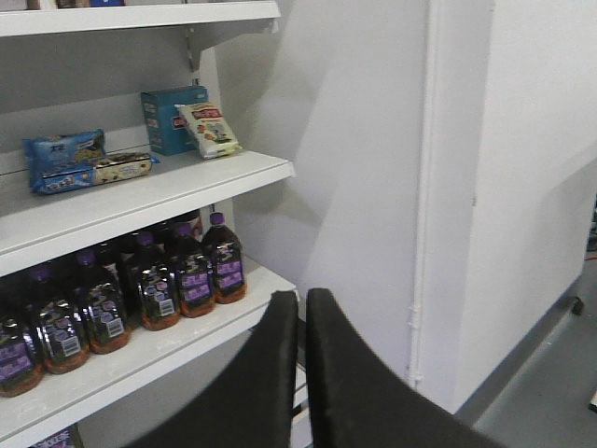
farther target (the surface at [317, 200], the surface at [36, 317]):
the surface at [317, 200]
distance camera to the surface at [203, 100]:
1.079 metres
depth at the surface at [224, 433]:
0.062 metres
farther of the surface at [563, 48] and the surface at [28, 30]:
the surface at [563, 48]
